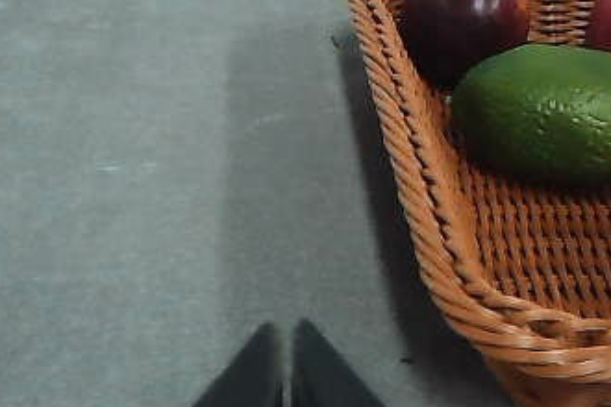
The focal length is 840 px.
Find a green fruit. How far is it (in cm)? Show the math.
Position in the image: (563, 115)
Edges: (559, 183), (570, 46)
Apparent size = √((570 − 559)² + (183 − 46)²) = 137 px
True size ≈ 5.4 cm
Distance = focal length × true size ÷ apparent size = 840 × 5.4 ÷ 137 = 33.1 cm
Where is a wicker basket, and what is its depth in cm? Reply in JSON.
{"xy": [543, 274], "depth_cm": 29.7}
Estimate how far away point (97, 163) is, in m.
0.370
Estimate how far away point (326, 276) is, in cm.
30.9
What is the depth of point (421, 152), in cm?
26.8
